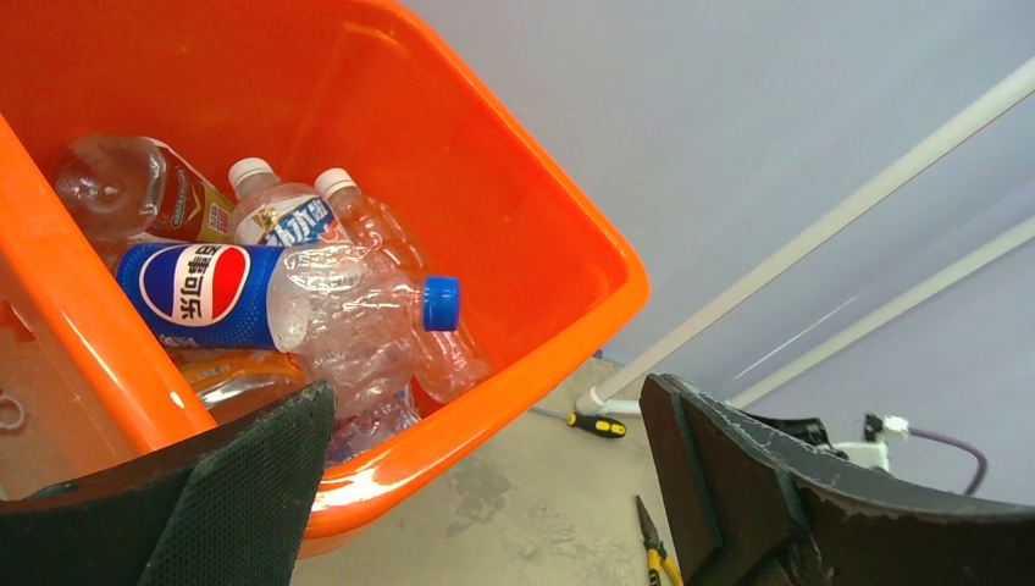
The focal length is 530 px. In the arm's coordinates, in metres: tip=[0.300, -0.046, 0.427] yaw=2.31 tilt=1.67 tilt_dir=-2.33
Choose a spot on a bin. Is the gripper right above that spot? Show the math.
Bin: at (321, 84)
Spot straight below the gripper: (431, 449)
Gap right in the image: about -0.107 m
Gap up in the image: about 0.304 m
Image right, in the arm's axes = (cos(yaw), sin(yaw)) = (cos(2.31), sin(2.31)) = (-0.674, 0.739)
Image up, in the arm's axes = (-sin(yaw), cos(yaw)) = (-0.739, -0.674)
Move = gap right * image right + gap up * image up = -0.107 * (-0.674, 0.739) + 0.304 * (-0.739, -0.674) = (-0.153, -0.284) m
Goal = tip + move = (0.300, -0.046) + (-0.153, -0.284) = (0.147, -0.330) m
Distance to move = sqrt((-0.153)^2 + (-0.284)^2) = 0.323 m
Lined up (within 0.02 m)? 0.323 >= 0.02, so no
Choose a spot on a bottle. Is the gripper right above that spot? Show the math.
Bottle: at (131, 189)
Spot straight below the gripper: (431, 449)
Gap right in the image: about -0.159 m
Gap up in the image: about 0.161 m
Image right, in the arm's axes = (cos(yaw), sin(yaw)) = (cos(2.31), sin(2.31)) = (-0.674, 0.739)
Image up, in the arm's axes = (-sin(yaw), cos(yaw)) = (-0.739, -0.674)
Move = gap right * image right + gap up * image up = -0.159 * (-0.674, 0.739) + 0.161 * (-0.739, -0.674) = (-0.012, -0.226) m
Goal = tip + move = (0.300, -0.046) + (-0.012, -0.226) = (0.288, -0.272) m
Distance to move = sqrt((-0.012)^2 + (-0.226)^2) = 0.226 m
Lined up (within 0.02 m)? 0.226 >= 0.02, so no
